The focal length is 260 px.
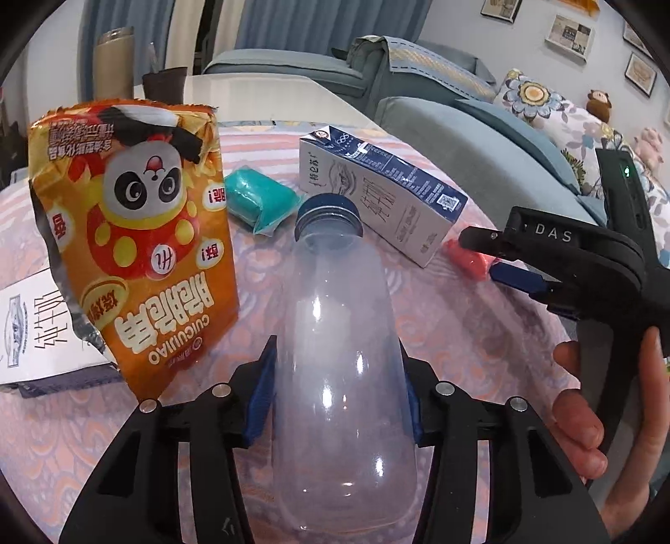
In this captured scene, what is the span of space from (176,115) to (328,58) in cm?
171.4

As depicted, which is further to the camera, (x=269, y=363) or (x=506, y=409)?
(x=269, y=363)

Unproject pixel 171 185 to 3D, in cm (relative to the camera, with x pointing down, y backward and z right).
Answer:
(-4.1, -9.4, -7.3)

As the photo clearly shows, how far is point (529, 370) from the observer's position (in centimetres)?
16.8

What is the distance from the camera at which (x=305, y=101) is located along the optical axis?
510 millimetres

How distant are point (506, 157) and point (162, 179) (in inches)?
32.00

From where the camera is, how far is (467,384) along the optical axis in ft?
0.501

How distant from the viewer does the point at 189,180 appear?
104 mm

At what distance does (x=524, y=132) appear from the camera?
68.7 centimetres

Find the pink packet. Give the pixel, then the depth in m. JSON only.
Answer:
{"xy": [467, 260], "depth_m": 0.209}

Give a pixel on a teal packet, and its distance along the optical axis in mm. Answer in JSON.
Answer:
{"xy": [258, 201], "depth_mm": 191}

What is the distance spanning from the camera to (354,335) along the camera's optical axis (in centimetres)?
9.2

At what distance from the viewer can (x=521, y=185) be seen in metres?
0.486

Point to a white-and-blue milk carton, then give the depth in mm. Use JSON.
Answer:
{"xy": [377, 197], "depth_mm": 199}

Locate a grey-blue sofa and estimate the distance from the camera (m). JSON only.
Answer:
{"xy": [482, 138], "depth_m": 0.632}

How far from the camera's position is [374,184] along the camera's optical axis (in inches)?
7.60

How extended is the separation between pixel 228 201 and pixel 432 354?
0.646ft

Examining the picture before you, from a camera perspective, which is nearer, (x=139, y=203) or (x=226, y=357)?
(x=139, y=203)

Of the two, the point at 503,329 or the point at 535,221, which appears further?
the point at 503,329

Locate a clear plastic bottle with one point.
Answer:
(341, 377)

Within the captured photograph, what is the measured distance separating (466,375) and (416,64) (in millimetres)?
1153

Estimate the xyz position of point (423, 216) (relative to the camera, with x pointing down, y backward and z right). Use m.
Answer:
(-0.044, -0.178, 0.065)

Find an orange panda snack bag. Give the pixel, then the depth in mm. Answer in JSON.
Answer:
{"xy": [134, 243], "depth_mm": 84}
